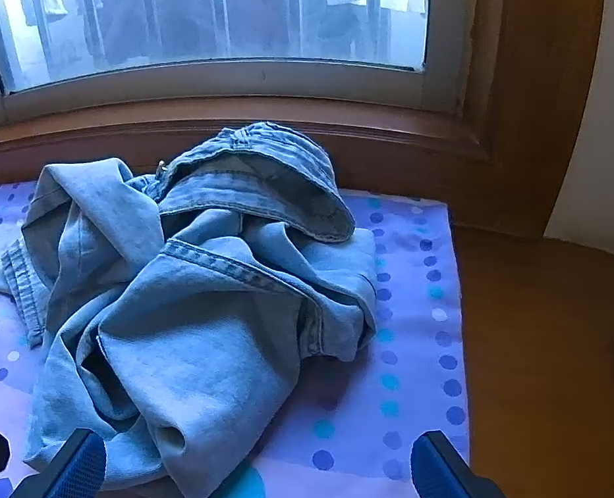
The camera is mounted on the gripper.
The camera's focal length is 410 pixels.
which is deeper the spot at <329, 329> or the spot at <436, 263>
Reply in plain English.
The farther one is the spot at <436, 263>.
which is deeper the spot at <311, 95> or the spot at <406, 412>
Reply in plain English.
The farther one is the spot at <311, 95>.
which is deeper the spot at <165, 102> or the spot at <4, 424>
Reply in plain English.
The farther one is the spot at <165, 102>.
